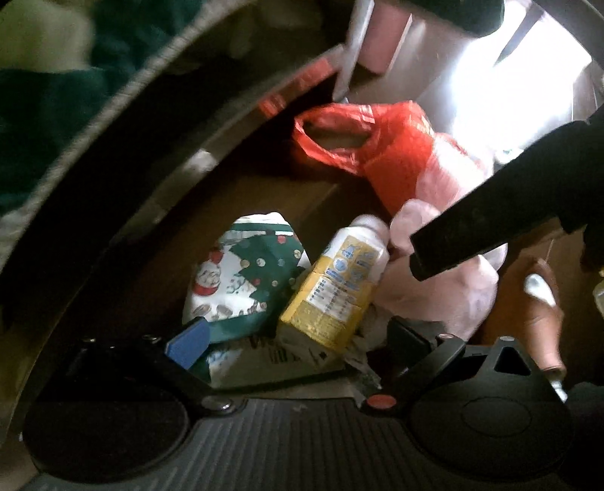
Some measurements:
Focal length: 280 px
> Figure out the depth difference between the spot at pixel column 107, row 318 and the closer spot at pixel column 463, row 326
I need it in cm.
6.7
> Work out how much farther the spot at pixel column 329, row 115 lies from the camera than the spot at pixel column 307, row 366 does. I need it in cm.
8.6
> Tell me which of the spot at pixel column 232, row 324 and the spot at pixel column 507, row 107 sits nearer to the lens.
spot at pixel column 232, row 324
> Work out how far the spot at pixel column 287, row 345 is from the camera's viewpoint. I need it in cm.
19.2
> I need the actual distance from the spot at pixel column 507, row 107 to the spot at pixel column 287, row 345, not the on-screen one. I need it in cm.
51.2
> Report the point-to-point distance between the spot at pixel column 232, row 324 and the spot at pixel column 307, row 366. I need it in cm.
6.4
